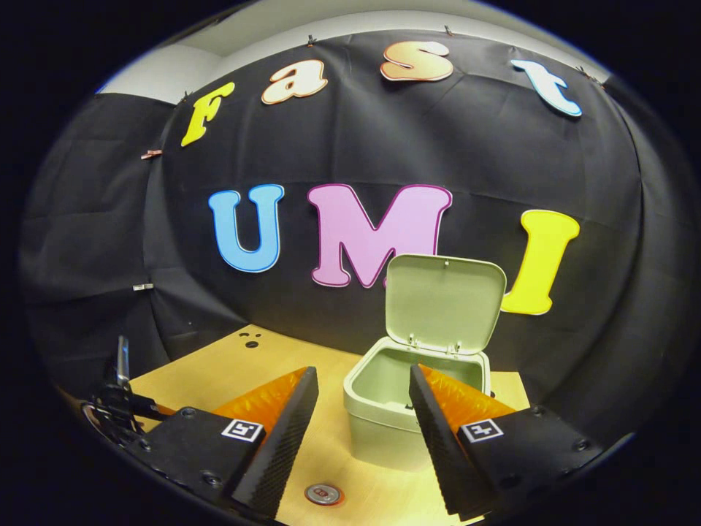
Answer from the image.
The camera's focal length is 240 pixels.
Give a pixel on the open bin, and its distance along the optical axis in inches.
column 363, row 402, 9 inches

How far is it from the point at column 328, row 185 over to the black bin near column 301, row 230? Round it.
I don't see the black bin anywhere in the frame.

